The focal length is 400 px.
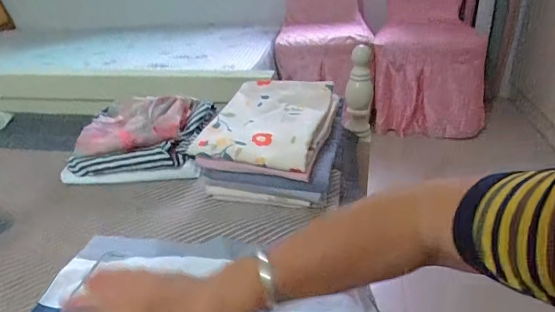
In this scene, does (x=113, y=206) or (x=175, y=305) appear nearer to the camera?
(x=175, y=305)

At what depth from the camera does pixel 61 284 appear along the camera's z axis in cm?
50.2

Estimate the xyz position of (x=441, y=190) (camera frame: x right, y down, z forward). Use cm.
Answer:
(15.0, 3.2, 36.3)

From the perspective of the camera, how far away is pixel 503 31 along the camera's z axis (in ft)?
5.812

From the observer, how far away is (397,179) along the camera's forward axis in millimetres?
1637

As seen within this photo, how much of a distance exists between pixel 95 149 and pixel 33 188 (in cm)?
12.1

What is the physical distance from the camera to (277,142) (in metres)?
0.578

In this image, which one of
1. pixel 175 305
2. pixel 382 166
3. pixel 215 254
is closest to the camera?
pixel 175 305

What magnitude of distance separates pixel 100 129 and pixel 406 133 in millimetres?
1537

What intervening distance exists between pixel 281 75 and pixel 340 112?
4.125 ft

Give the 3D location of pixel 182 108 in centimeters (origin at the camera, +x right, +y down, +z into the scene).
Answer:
(-17.6, -8.8, 73.0)

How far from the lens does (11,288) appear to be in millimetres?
514

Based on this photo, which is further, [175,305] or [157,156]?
[157,156]

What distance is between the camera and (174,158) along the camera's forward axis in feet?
2.193

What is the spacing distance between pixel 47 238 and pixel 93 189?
110 millimetres

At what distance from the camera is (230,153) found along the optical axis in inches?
22.68

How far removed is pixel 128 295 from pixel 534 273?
1.069 feet

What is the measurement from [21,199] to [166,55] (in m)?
1.311

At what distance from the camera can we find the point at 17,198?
0.653 meters

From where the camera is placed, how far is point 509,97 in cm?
207.9

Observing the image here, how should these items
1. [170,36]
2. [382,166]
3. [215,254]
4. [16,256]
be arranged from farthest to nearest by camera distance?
[170,36]
[382,166]
[16,256]
[215,254]

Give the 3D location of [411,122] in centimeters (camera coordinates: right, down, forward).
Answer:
(64.5, -16.0, 190.1)

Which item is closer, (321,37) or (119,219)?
(119,219)
